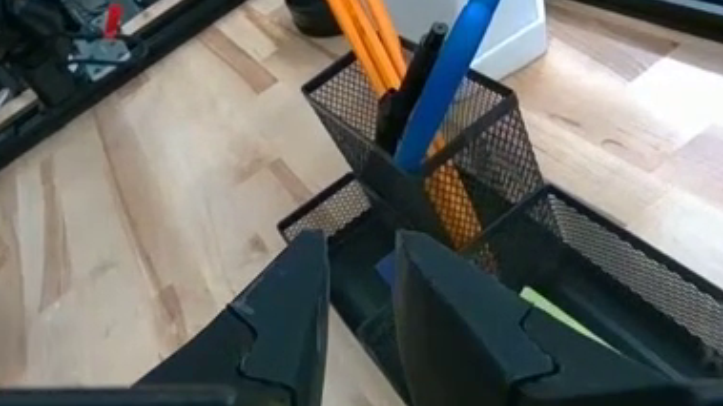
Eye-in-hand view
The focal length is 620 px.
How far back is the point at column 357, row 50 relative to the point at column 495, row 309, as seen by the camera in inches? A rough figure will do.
9
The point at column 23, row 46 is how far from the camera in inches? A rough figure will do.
24
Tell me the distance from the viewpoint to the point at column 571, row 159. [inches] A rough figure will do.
13
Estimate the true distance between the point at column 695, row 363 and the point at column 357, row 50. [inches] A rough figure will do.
8
